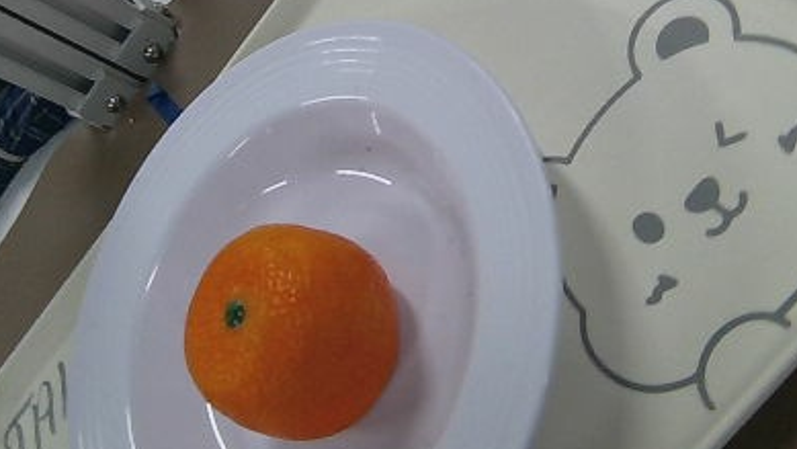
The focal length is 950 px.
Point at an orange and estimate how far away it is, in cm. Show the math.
Location: (291, 329)
Endpoints: (192, 298), (395, 365)
Span in the image = sqrt((395 - 192)^2 + (365 - 298)^2) = 214 px
Actual span: about 6.5 cm
Depth = focal length * actual span / span in the image = 950 * 6.5 / 214 = 28.9 cm
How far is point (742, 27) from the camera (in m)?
0.290
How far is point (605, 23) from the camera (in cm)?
32.3
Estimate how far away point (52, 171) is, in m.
0.515
